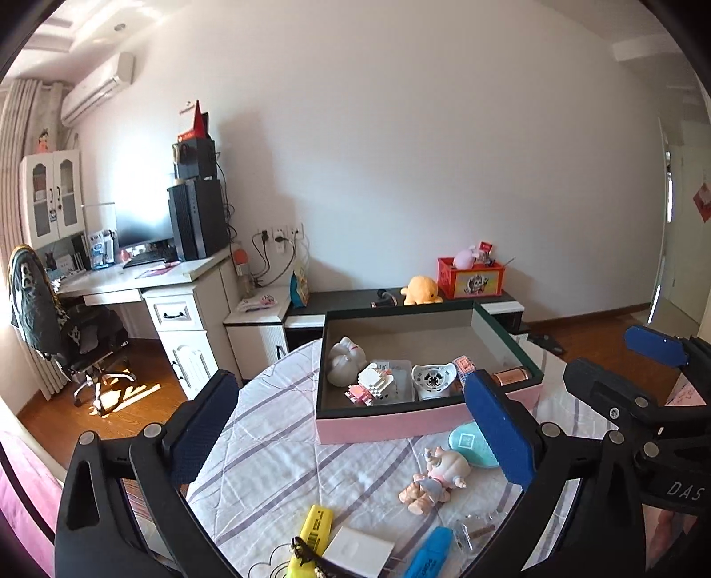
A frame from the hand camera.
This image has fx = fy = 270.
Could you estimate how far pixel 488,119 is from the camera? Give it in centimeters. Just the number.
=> 118
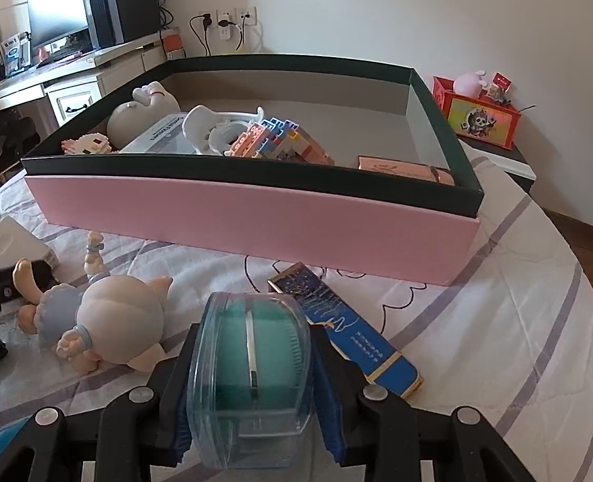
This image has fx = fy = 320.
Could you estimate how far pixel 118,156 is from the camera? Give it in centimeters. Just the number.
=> 15
